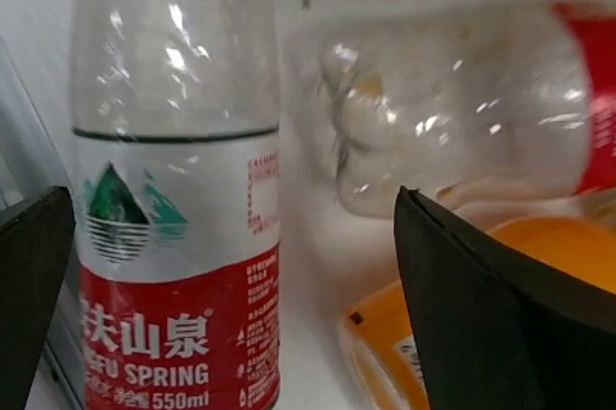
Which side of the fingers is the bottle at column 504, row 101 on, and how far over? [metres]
right 0.075 m

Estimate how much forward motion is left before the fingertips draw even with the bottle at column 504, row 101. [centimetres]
3.1 cm

